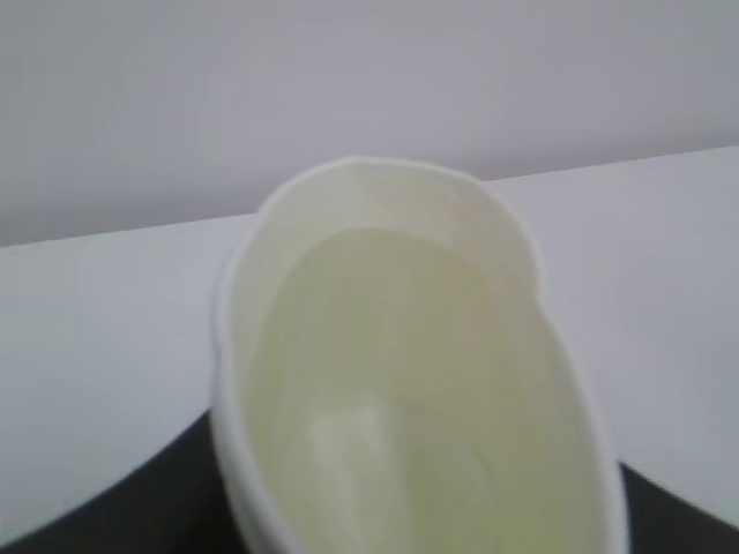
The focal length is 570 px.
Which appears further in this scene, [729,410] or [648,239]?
[648,239]

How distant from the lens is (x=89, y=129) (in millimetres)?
290

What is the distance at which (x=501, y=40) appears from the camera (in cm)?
32.3

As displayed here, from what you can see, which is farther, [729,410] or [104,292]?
[104,292]

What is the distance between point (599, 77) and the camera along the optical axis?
361mm

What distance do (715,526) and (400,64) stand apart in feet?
0.94

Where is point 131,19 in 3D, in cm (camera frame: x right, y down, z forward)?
(-10.9, -10.9, 26.1)

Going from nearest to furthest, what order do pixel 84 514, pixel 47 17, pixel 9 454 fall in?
pixel 84 514 → pixel 9 454 → pixel 47 17

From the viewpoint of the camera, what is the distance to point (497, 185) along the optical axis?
1.159 feet

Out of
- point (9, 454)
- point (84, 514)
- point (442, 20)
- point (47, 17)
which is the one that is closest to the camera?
point (84, 514)

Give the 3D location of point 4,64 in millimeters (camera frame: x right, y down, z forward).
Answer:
(-165, -88, 258)

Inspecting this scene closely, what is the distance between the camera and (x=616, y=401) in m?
0.21

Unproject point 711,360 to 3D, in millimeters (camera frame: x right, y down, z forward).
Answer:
(138, 41, 231)

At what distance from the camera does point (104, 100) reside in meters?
0.28

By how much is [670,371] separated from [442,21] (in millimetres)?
205

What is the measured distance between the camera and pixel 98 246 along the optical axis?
29.2cm

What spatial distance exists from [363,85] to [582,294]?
0.528ft

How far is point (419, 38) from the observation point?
308 mm

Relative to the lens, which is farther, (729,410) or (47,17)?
(47,17)

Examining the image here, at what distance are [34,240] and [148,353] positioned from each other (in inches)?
5.65

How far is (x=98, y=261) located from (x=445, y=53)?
8.38 inches

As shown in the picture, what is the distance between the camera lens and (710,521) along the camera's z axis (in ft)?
0.21

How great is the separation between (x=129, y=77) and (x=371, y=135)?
0.438ft
